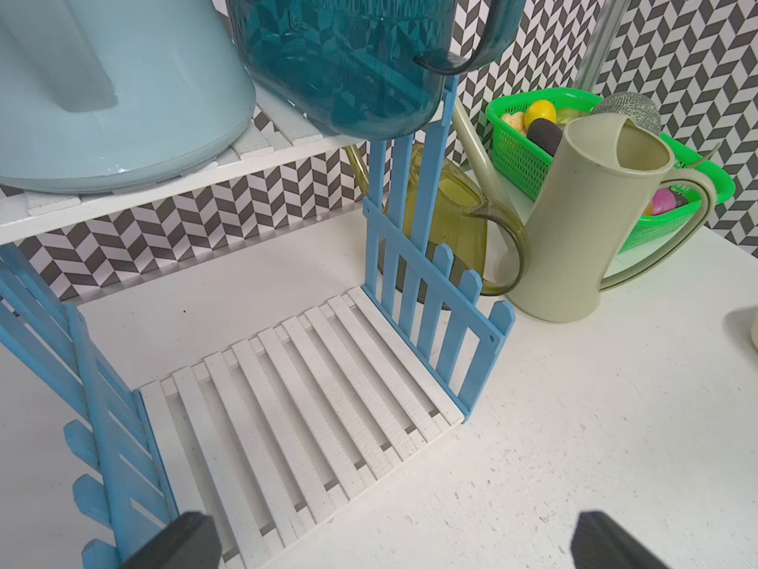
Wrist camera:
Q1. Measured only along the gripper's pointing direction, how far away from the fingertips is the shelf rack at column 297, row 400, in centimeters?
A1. 26.1 cm

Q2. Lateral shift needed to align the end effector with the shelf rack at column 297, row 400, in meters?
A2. Left by 0.072 m

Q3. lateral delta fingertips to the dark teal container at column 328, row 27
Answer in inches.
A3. Left by 0.7 in

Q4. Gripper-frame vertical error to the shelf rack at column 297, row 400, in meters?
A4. Down by 0.196 m

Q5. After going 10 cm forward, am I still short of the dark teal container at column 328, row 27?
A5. Yes

